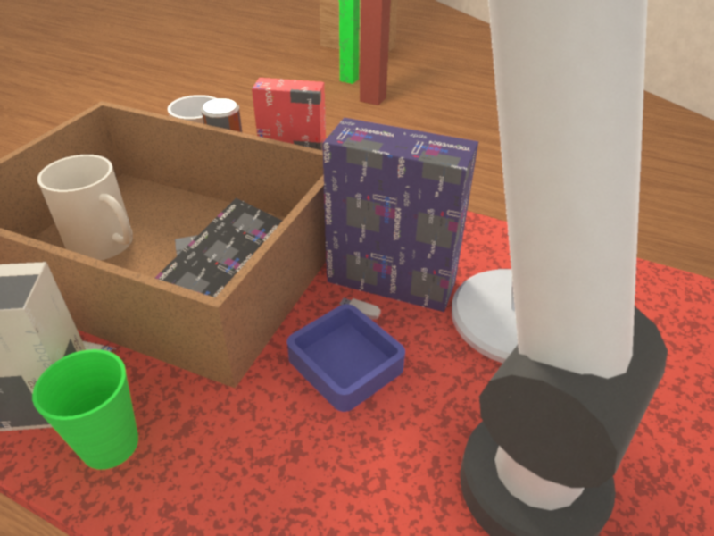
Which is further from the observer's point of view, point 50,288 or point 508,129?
point 50,288

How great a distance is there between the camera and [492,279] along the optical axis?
2.345ft

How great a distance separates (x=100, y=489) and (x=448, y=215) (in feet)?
1.396

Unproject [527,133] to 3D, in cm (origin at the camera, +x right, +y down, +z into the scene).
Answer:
(9.0, -7.1, 30.3)

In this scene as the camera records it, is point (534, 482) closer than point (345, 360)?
Yes

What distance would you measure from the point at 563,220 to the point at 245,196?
597 mm

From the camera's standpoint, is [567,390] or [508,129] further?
[567,390]

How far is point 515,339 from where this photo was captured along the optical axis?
640 millimetres

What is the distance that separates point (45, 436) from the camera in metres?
0.561

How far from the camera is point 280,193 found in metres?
0.810

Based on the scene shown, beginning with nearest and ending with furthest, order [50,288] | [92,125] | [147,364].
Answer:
[50,288]
[147,364]
[92,125]

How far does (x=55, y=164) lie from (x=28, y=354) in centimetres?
33.0

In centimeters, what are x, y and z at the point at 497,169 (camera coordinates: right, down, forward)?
(67.4, -47.3, 274.9)

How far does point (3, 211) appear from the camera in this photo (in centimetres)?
73.7

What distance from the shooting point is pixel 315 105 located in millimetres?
775

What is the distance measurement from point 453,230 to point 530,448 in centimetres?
26.6

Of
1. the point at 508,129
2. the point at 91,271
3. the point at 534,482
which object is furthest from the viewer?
the point at 91,271

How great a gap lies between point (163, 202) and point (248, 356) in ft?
1.168

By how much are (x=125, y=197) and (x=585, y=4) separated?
76.0 cm

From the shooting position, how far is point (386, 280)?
695 mm

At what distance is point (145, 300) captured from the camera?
1.873 feet

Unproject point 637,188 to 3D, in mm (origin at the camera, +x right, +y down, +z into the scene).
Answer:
(160, -45, 327)

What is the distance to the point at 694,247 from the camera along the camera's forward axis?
2.307 metres
